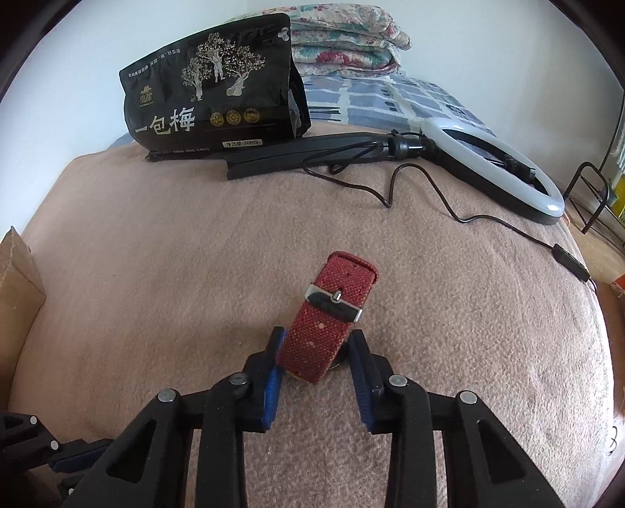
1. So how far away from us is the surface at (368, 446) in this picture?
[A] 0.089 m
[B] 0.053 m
[A] 0.089 m
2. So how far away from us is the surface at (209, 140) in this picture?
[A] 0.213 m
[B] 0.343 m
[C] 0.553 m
[A] 0.213 m
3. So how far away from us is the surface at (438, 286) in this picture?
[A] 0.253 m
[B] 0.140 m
[B] 0.140 m
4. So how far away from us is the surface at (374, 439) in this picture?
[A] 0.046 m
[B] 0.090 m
[B] 0.090 m
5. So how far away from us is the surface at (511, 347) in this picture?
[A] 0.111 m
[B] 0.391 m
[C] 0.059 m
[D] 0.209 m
[A] 0.111 m
